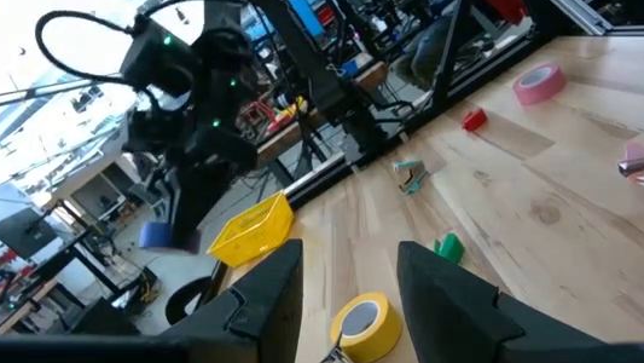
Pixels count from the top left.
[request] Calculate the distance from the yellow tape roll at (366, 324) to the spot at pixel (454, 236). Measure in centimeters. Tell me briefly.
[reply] Straight line: 12.4 cm.
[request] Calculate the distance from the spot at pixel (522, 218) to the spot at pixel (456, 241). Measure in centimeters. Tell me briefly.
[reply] Straight line: 6.4 cm.
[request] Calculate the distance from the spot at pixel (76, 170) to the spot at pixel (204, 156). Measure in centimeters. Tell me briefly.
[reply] Straight line: 442.5 cm.
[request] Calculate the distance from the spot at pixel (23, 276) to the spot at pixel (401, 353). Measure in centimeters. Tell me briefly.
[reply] Straight line: 405.7 cm.
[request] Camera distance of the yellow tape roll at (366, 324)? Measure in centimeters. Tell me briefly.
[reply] 34.0 cm.
